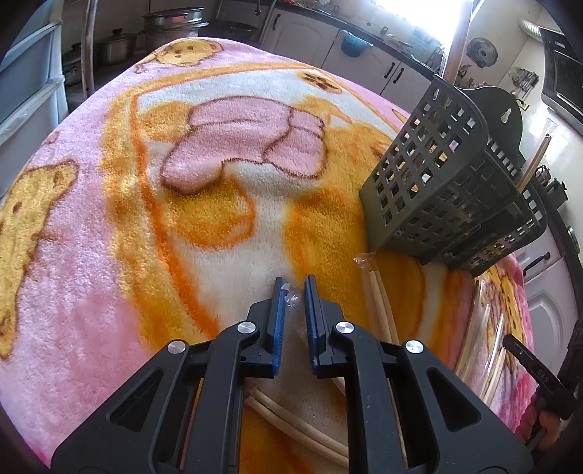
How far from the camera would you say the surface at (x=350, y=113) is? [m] 0.29 m
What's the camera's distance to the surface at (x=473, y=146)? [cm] 8 cm
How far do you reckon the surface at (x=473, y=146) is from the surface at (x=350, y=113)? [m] 0.25 m
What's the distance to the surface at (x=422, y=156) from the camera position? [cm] 12 cm
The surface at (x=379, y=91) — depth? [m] 1.14 m
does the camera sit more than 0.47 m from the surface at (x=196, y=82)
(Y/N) N
